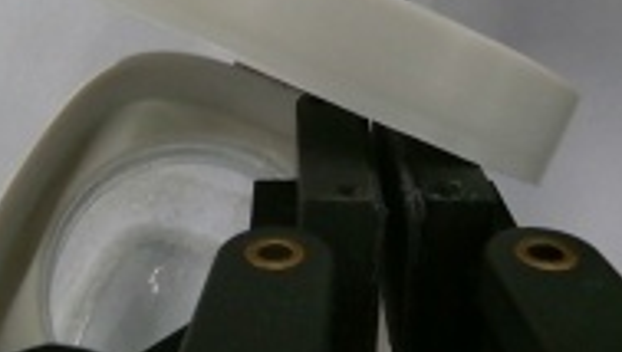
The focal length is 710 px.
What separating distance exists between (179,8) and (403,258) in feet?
0.127

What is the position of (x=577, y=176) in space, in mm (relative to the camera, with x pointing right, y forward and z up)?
(100, 270, 0)

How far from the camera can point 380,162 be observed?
0.329ft

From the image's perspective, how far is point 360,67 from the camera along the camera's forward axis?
7.6 centimetres

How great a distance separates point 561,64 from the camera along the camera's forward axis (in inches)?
11.46

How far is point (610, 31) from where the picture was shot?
1.000 ft

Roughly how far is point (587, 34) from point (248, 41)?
0.855 feet

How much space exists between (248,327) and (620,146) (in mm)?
251

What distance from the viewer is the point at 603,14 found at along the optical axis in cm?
30.8

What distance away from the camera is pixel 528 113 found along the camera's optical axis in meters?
0.079

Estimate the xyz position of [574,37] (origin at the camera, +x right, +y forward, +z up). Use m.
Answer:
(0.110, 0.298, 0.058)

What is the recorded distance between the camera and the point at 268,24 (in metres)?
0.076

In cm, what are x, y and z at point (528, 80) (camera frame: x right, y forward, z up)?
(2.4, 7.8, 1.1)

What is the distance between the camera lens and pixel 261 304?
68 millimetres

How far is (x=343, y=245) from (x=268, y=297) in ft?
0.056

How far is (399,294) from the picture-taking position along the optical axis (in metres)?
0.088

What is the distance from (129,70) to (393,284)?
0.082 metres
